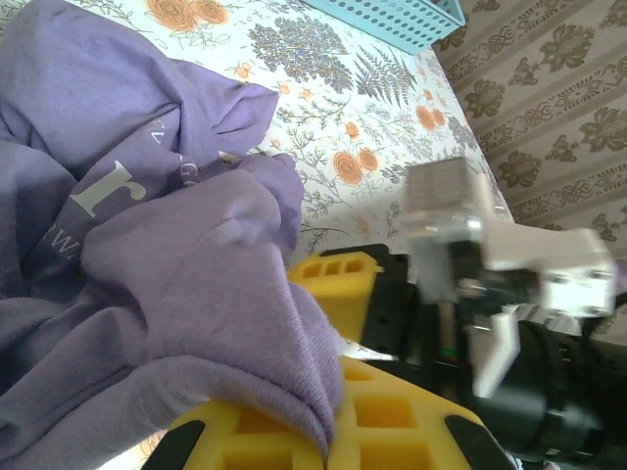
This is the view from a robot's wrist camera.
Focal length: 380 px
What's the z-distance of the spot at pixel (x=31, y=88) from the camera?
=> 20.7cm.
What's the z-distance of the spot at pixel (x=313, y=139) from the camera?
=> 39.2cm.
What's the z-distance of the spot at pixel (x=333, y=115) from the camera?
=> 42.6cm.
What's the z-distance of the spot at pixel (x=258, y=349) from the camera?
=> 7.1cm.
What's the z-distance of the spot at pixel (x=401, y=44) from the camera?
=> 56.3cm.
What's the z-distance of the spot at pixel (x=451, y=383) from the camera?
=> 15.1cm.
